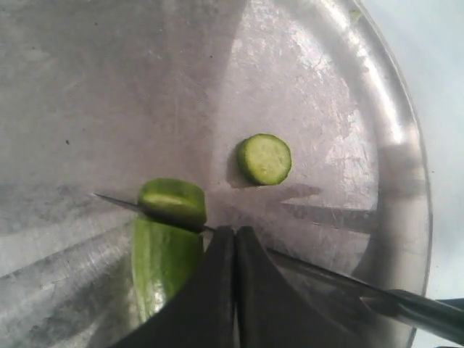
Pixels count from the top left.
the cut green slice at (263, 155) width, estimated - 2.1 cm
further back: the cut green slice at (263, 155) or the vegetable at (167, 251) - the cut green slice
